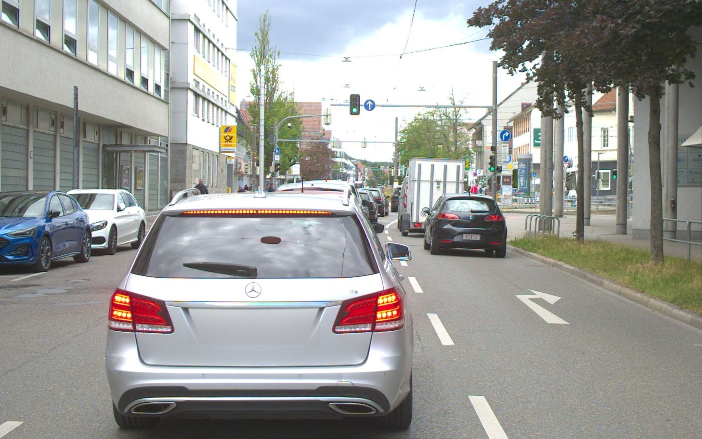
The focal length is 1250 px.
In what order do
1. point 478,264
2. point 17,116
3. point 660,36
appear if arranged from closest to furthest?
point 660,36 < point 478,264 < point 17,116

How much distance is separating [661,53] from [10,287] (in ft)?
38.7

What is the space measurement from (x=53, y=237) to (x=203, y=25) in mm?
45338

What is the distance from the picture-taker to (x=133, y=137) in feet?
172

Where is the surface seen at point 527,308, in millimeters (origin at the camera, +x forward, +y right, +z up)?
(16611, 2368, -1233)

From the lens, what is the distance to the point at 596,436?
8.02 meters

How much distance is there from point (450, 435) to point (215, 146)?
212ft

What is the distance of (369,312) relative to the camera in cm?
681

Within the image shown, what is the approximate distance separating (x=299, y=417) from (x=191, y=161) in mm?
59247

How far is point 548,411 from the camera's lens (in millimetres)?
8878

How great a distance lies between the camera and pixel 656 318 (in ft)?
52.2

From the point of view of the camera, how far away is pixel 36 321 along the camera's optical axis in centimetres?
1437

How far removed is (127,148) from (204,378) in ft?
140

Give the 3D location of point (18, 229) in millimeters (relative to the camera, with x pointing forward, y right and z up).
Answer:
(21697, -5717, -246)

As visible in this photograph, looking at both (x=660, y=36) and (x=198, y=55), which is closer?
(x=660, y=36)

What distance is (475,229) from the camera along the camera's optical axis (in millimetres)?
28108

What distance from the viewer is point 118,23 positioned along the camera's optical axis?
148 feet

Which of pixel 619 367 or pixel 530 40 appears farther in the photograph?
pixel 530 40

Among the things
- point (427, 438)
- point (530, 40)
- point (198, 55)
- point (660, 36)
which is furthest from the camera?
point (198, 55)

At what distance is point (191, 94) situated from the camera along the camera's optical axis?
214 feet

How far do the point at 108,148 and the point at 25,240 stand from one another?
26.5 m

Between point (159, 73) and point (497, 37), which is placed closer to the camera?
point (497, 37)

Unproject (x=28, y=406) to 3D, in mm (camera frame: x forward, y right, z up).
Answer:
(8806, -2252, -1338)
